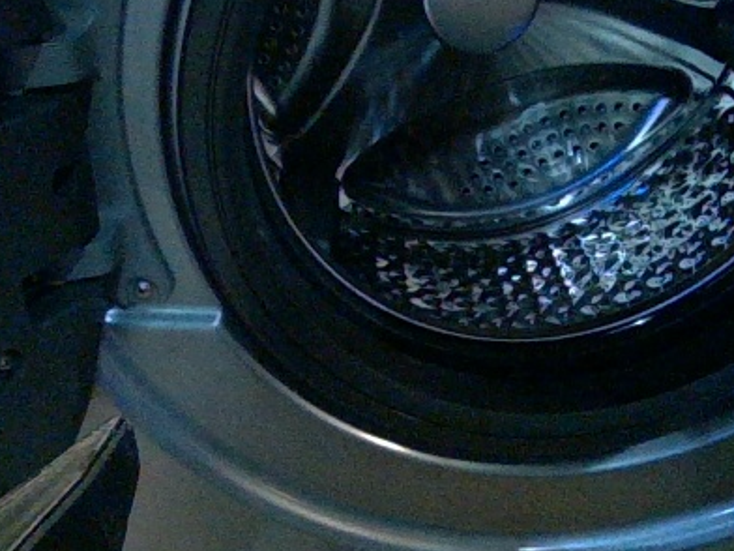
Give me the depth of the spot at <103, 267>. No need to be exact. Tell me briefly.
The spot at <103, 267> has a depth from the camera of 34 cm.

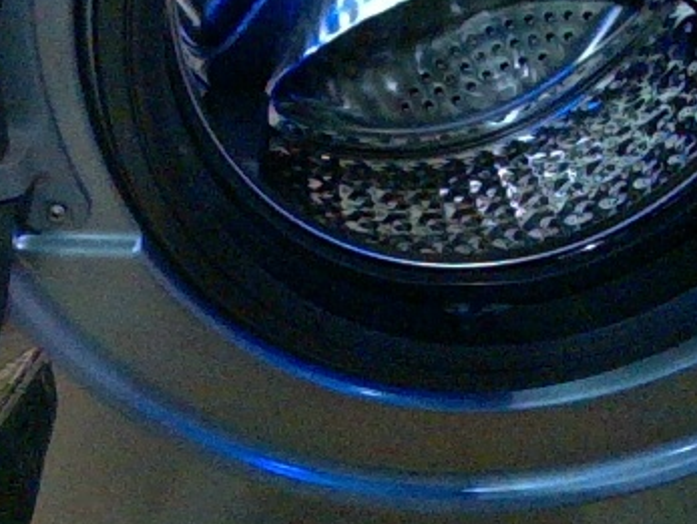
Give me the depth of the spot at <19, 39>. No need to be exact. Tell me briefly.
The spot at <19, 39> has a depth from the camera of 31 cm.

